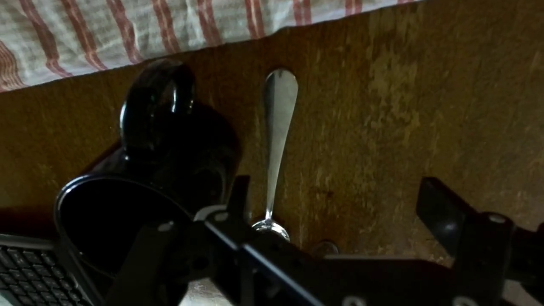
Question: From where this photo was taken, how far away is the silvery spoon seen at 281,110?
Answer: 22.3 cm.

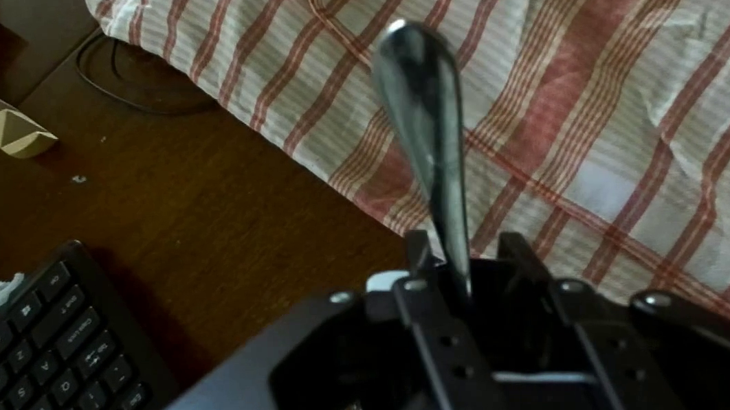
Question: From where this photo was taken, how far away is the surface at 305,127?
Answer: 29.9 cm.

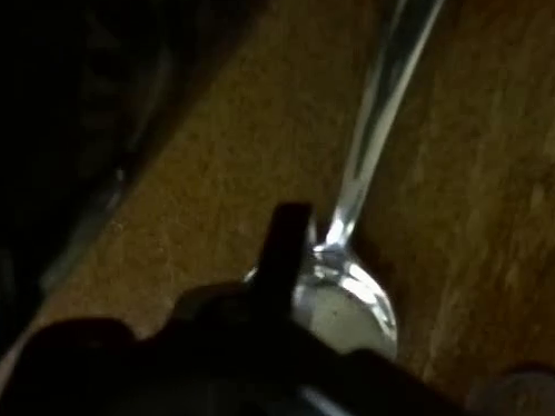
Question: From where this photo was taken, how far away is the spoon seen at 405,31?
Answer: 15.9 cm.

